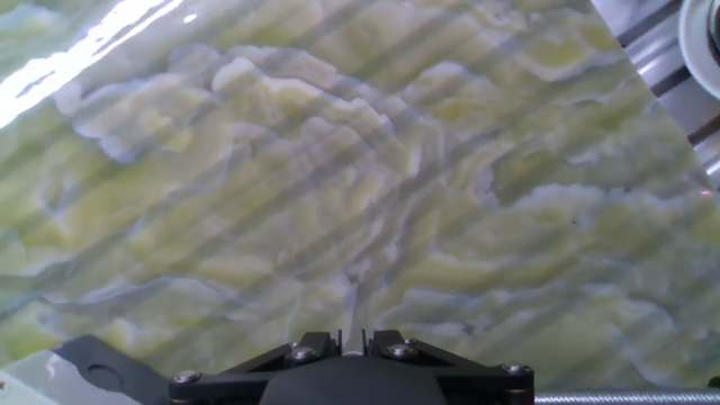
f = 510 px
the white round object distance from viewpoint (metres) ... 0.316
